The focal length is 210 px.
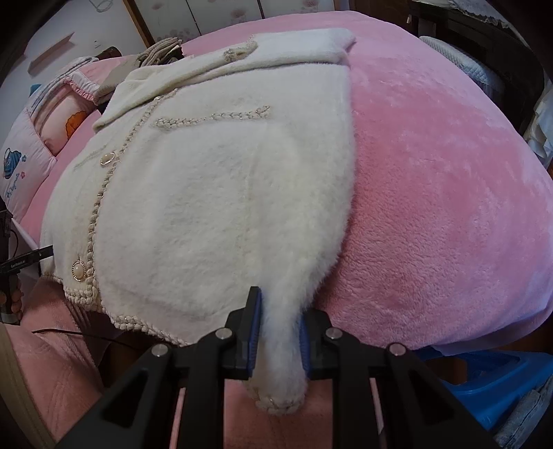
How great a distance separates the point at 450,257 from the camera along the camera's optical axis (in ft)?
0.280

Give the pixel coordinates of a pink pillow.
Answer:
[37, 145]

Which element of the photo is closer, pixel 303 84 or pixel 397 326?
pixel 397 326

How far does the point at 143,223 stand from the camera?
132 mm

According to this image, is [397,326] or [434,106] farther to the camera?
[434,106]

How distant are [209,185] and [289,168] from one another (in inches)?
2.07

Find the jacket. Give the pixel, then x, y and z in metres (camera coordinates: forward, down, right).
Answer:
[214, 193], at (0.127, -0.028, -0.039)

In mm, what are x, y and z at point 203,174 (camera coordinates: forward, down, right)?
(134, -43, -50)

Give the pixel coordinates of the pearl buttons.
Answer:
(78, 271)

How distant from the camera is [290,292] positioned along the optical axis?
0.316 ft

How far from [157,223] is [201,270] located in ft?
0.163

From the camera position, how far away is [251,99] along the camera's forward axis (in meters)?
0.164

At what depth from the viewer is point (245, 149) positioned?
134mm

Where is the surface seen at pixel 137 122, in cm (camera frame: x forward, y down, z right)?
(19.4, -14.6, -17.7)

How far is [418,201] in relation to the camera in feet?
0.319

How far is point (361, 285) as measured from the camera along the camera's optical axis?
98 mm

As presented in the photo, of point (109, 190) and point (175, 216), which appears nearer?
point (175, 216)

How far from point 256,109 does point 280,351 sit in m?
0.175

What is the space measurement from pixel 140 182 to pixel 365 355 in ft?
0.628

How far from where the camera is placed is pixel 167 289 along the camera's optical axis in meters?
0.119
